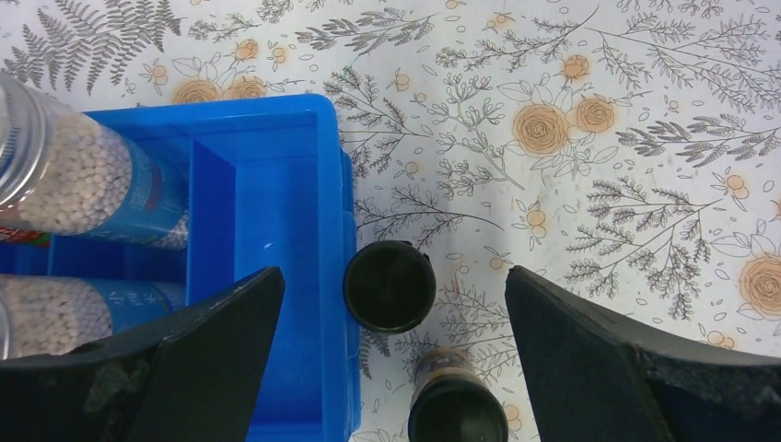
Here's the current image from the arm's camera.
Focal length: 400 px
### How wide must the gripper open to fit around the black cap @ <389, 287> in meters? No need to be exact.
0.04 m.

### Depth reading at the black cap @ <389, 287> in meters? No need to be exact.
0.17 m.

